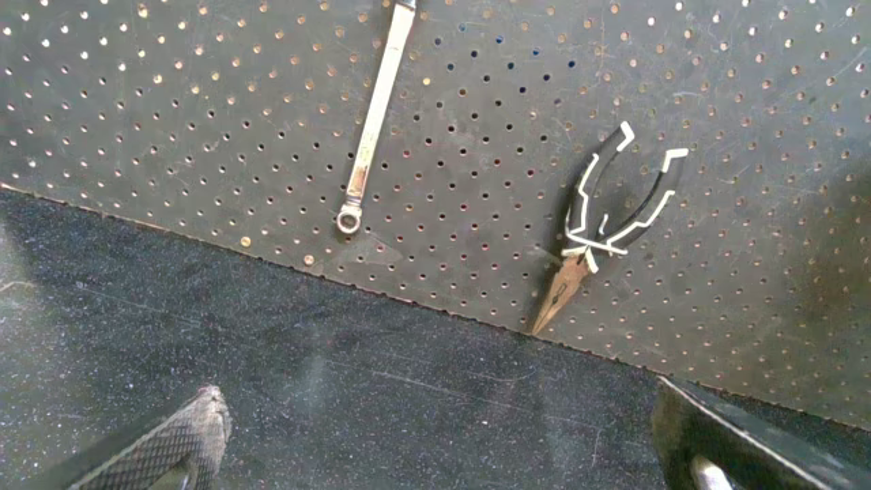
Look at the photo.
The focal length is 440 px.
Q: The pliers closer than 130 mm to the fingertips?
A: No.
Q: How far sideways must you move the gripper to be aligned with the pegboard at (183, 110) (mm)? No need to be exact. Leave out the unit. Count right as positive.
A: -195
Q: How far from the tips of my gripper is the wrench (mm)? No need to be exact. Leave out the unit.
A: 263
Q: how much up/down does the arm need to go, in the gripper's frame, to face the pegboard straight on
(Unit: mm) No need to be exact. Leave out the unit. Count up as positive.
A: 19
Q: Advance the TCP 100 mm along its approach direction: would it remain short of the pegboard?
A: Yes.
